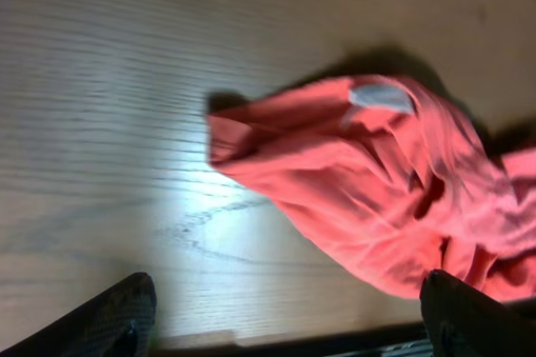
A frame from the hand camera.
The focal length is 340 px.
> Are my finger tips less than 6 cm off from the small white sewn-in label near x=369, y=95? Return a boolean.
false
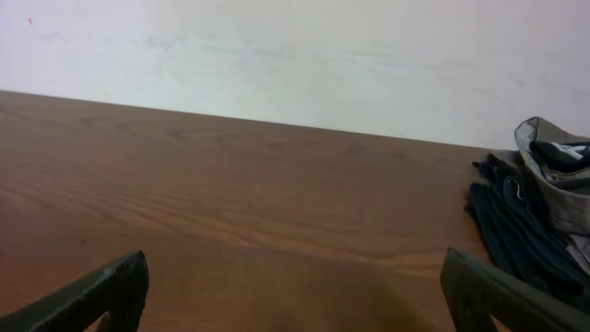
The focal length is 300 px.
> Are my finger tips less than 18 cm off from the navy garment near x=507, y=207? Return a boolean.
false
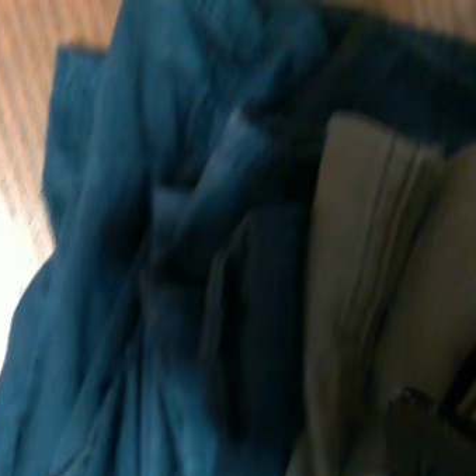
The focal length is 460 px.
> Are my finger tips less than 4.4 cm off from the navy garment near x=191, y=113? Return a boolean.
false
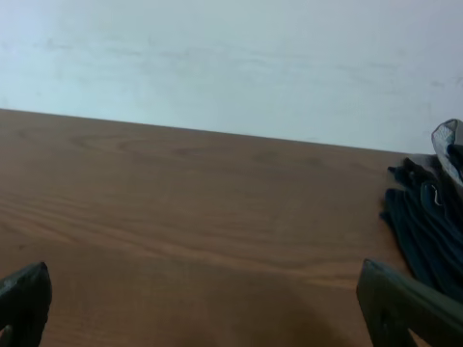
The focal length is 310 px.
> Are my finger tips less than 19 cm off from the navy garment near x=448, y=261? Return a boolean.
false
